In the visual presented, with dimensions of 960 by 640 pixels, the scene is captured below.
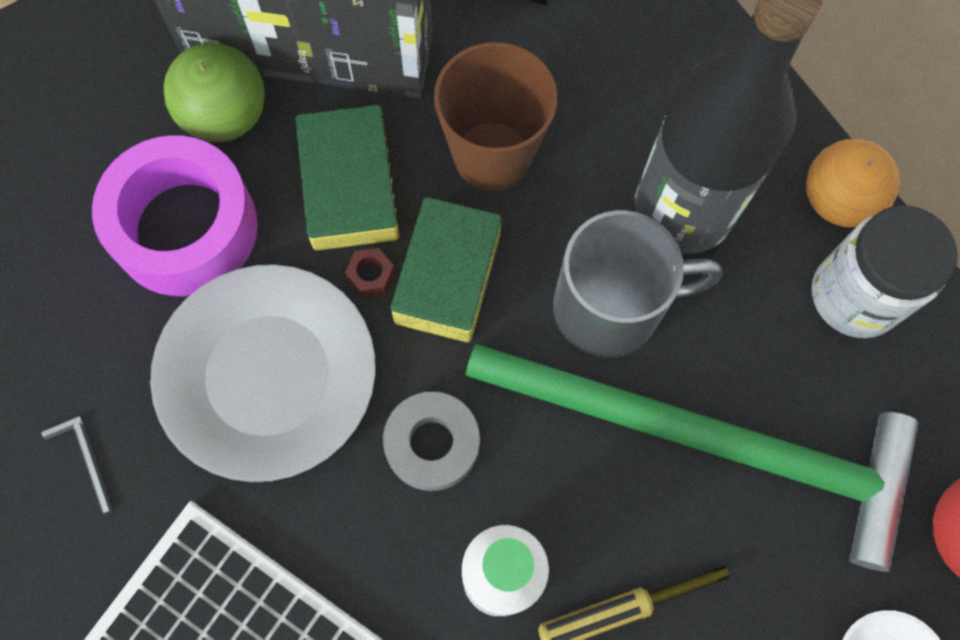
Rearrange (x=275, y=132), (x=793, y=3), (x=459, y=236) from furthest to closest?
(x=275, y=132) → (x=459, y=236) → (x=793, y=3)

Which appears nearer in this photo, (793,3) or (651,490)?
(793,3)

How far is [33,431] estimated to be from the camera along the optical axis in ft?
2.416

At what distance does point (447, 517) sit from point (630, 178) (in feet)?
1.003

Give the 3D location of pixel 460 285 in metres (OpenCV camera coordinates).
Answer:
(-0.014, -0.025, 0.736)

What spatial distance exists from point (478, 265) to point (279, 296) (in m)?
0.154

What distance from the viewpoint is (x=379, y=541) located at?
71.6 centimetres

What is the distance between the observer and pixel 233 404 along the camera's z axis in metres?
0.740

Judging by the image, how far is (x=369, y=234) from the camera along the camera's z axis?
765 millimetres

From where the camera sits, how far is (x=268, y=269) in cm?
75.6

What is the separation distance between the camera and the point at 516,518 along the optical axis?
722 millimetres

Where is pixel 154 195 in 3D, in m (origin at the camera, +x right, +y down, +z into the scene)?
(-0.258, -0.099, 0.791)

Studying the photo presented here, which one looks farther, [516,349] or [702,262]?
[516,349]

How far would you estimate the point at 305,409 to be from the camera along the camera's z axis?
2.427ft

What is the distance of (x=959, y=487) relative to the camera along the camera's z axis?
683 millimetres

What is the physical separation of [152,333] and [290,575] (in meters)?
0.214

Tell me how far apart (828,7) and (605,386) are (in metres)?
0.599

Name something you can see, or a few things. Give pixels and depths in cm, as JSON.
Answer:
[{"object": "sponge", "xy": [446, 269], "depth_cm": 73.9}, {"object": "hammer", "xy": [736, 444], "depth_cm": 71.5}]
